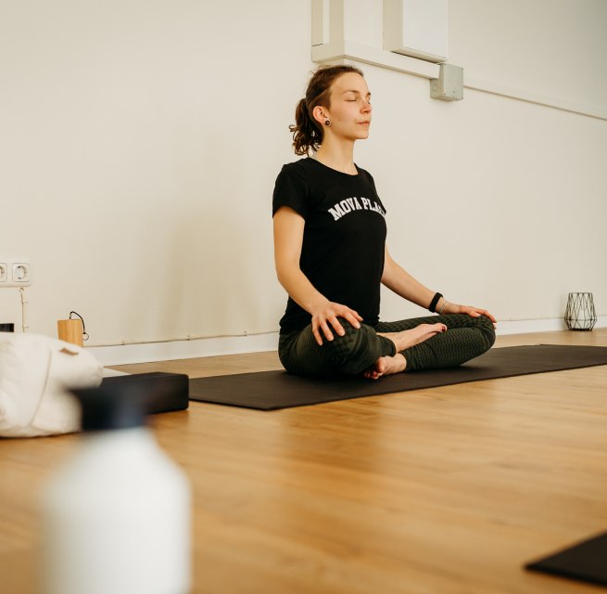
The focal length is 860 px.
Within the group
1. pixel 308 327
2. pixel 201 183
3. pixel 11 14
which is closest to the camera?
pixel 308 327

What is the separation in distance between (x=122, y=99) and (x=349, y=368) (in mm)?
1563

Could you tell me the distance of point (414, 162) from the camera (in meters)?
4.68

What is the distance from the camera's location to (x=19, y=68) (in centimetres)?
308

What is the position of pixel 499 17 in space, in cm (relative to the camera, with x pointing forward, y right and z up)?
(521, 119, 169)

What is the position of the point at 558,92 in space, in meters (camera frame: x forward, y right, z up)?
(5.68, 1.68, 1.35)

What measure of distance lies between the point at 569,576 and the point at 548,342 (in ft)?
11.8

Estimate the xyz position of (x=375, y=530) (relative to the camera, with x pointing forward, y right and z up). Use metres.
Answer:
(1.06, 0.09, -0.29)

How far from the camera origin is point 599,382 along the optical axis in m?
2.57

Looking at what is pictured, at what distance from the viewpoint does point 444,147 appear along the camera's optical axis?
4.87 metres

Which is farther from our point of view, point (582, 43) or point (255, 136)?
point (582, 43)

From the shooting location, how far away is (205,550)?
38.5 inches

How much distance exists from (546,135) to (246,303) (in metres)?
2.72

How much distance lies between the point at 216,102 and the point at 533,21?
2.65 meters

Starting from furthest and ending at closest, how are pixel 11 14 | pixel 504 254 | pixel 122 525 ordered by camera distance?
pixel 504 254 → pixel 11 14 → pixel 122 525

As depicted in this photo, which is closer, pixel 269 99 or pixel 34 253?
pixel 34 253

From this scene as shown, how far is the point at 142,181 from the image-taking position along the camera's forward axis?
346 cm

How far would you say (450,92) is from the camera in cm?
480

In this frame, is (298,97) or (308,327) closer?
(308,327)

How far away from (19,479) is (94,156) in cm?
213

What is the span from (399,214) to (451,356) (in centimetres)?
184

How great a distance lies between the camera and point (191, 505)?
3.90ft

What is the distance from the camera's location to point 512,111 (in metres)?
5.32
